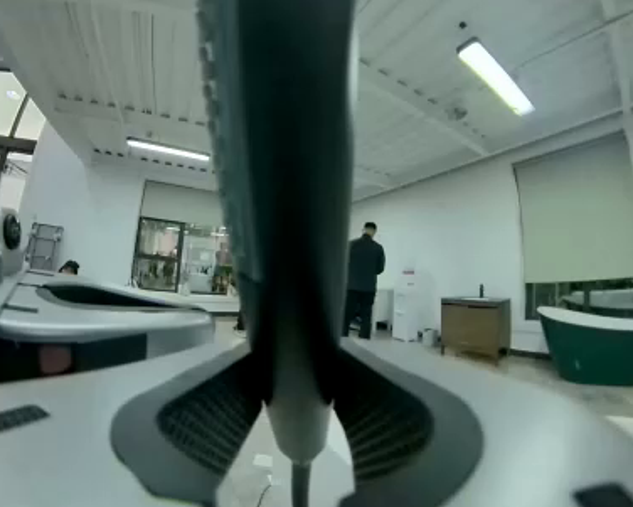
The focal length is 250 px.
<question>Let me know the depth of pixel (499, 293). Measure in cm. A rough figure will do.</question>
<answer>298 cm</answer>
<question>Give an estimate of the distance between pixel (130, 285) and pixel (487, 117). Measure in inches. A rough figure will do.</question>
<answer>232 in</answer>
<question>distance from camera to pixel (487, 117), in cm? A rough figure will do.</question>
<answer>239 cm</answer>
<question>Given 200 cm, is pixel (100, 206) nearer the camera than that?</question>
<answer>No</answer>
